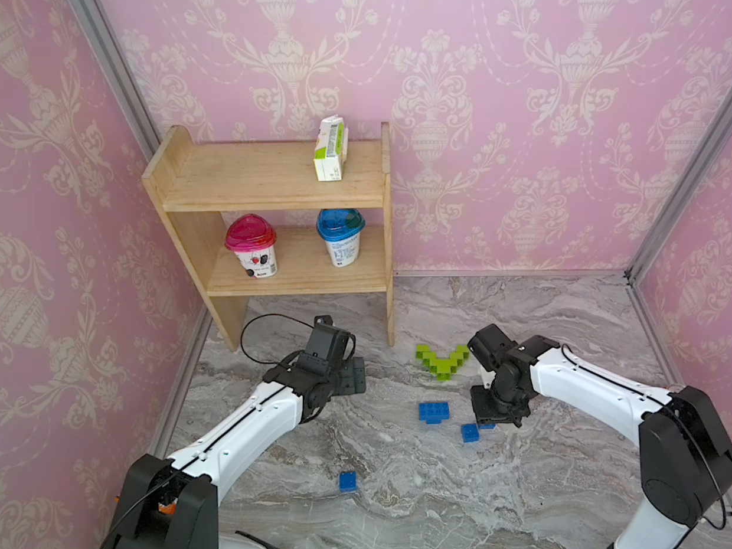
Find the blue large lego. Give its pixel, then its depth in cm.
(430, 412), 92.8 cm
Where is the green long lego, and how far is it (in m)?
(445, 369), 1.001 m
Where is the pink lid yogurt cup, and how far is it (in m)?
(252, 239), 0.845 m
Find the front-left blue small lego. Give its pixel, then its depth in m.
(347, 481), 0.853 m
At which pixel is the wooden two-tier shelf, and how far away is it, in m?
(189, 202), 0.739 m
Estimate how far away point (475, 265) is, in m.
1.25
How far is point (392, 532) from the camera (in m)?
0.81
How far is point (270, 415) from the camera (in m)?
0.55
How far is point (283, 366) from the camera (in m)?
0.64
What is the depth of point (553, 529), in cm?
81.4
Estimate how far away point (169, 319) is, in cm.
104.4
